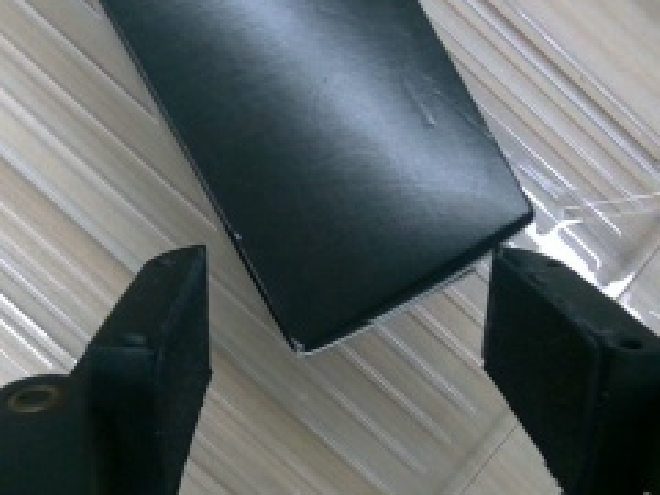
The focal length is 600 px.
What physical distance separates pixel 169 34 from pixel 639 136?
13.8 cm

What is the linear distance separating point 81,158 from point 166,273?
0.080 metres

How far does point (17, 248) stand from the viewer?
0.148 meters

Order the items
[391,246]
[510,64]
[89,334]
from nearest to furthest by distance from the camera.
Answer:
[391,246] → [89,334] → [510,64]

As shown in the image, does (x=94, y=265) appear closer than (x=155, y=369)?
No

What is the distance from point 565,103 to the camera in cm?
17.4

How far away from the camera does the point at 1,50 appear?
0.150 metres

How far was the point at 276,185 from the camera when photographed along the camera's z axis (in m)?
0.105

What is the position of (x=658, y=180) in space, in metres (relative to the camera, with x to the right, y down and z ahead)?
(0.095, -0.019, 0.178)

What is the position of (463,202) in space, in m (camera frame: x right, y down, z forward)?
(0.024, -0.008, 0.108)

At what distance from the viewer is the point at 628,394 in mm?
74

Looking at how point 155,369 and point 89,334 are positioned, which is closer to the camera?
point 155,369

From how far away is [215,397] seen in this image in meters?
0.154

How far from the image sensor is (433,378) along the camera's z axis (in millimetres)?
164

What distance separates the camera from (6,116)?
150 millimetres

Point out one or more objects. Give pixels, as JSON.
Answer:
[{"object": "box", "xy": [320, 100]}]

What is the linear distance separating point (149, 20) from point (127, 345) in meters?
0.064

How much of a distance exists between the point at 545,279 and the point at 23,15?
0.144m
